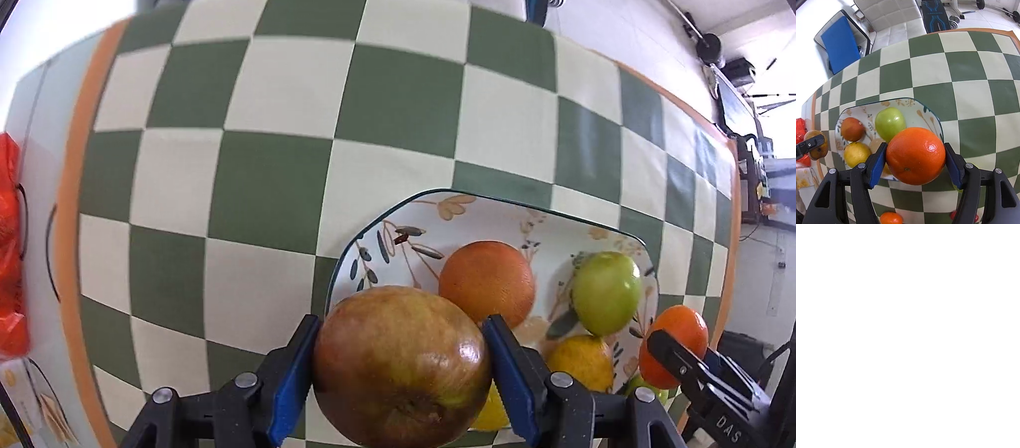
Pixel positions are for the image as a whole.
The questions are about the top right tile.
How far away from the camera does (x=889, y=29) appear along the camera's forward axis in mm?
651

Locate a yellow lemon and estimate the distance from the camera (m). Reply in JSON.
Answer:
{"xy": [856, 154], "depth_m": 0.166}

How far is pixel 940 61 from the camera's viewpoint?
0.199 m

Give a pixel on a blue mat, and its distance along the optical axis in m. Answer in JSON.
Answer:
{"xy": [839, 43], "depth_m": 0.554}

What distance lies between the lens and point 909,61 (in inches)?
8.68

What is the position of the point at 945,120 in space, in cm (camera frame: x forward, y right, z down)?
(18.4, 6.8, 1.5)

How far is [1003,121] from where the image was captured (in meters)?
0.145

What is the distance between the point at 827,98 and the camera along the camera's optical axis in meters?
0.316

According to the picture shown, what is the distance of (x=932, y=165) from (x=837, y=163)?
0.349 m

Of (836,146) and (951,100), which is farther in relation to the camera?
(836,146)

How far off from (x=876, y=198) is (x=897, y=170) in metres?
0.243

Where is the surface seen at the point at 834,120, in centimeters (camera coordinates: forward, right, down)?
(28.8, -24.4, 2.5)

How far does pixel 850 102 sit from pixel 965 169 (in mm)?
296

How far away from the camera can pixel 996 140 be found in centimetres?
14.6

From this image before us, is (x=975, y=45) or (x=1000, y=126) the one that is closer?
(x=1000, y=126)

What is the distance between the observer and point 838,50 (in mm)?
591

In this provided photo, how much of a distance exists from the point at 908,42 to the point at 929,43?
54 mm

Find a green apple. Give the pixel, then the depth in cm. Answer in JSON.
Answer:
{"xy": [889, 125], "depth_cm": 16.0}

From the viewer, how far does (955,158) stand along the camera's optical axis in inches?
2.95

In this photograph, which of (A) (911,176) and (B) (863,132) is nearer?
(A) (911,176)
